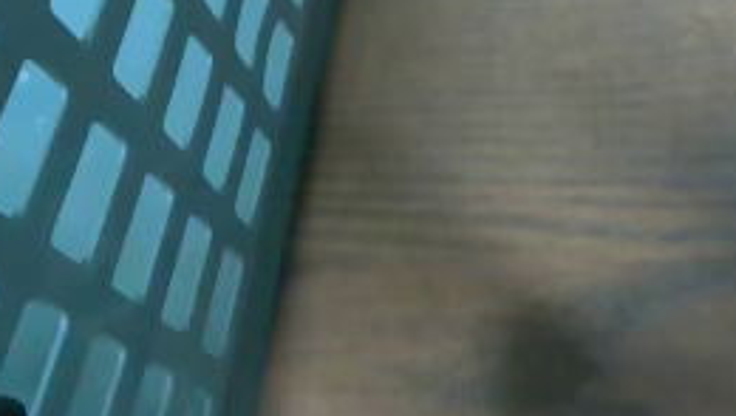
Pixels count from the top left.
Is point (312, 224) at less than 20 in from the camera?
yes
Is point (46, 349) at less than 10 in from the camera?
yes
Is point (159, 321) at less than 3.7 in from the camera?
no
